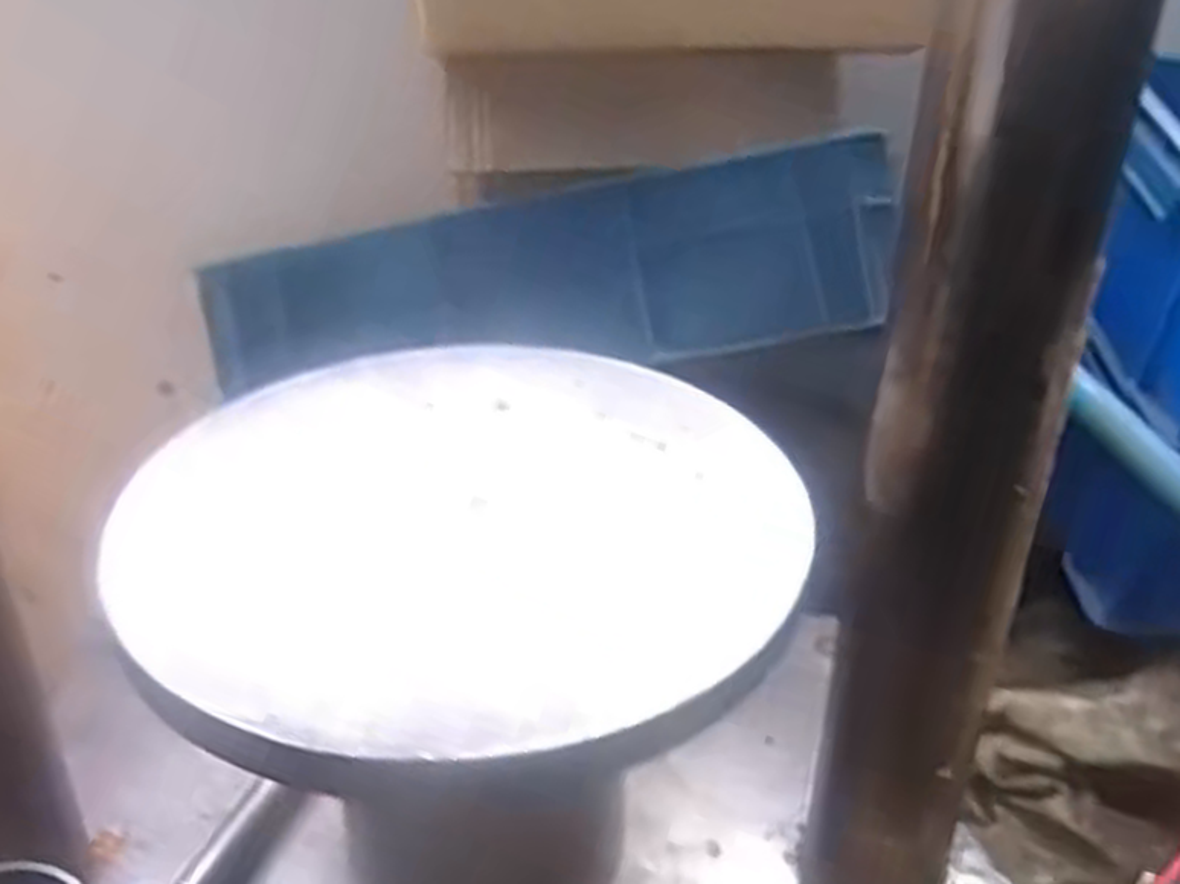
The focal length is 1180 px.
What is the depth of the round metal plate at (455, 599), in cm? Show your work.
Edge pixels: (98, 577), (817, 545)
Real span ≈ 28.1 cm
Span in the image = √((817 - 98)² + (577 - 545)²) = 720 px
Depth = focal length × real span / span in the image = 1180 × 28.1 / 720 = 46.1 cm
